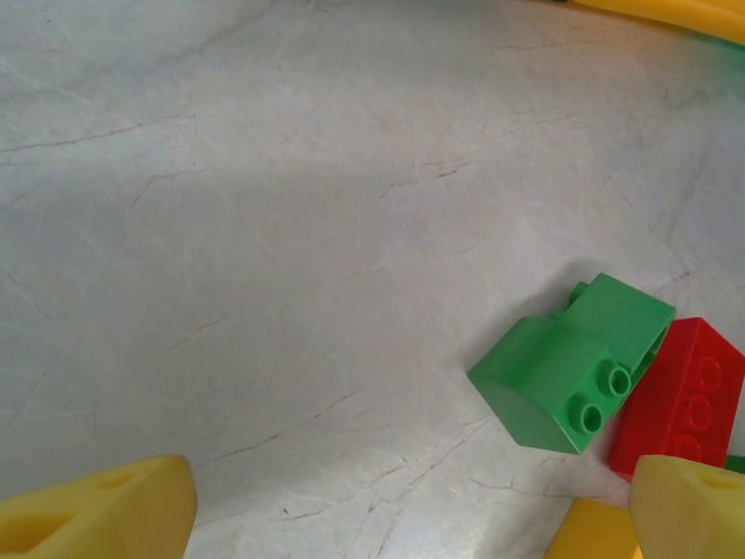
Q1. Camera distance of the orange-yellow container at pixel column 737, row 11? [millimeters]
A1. 214

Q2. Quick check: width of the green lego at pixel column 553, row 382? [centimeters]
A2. 4.2

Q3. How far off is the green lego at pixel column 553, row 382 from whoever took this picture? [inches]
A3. 6.0

